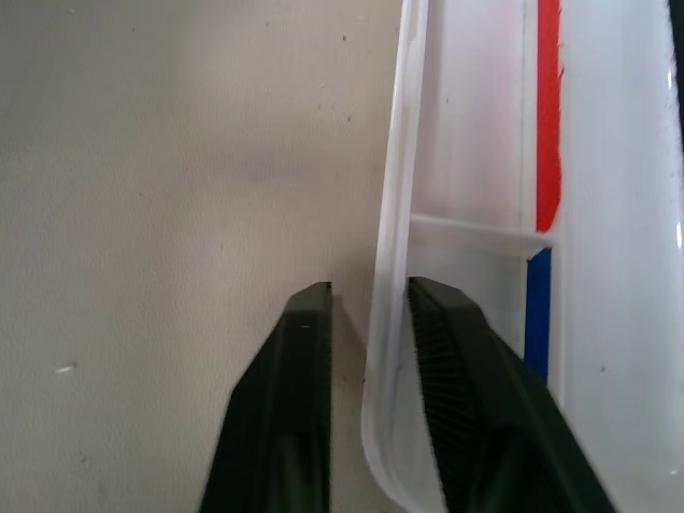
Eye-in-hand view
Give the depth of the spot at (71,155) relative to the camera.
about 115 mm

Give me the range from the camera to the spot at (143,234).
about 111 mm

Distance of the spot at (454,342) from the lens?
about 70 mm

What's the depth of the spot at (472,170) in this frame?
about 114 mm

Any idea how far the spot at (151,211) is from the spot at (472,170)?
about 87 mm

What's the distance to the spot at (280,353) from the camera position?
about 69 mm

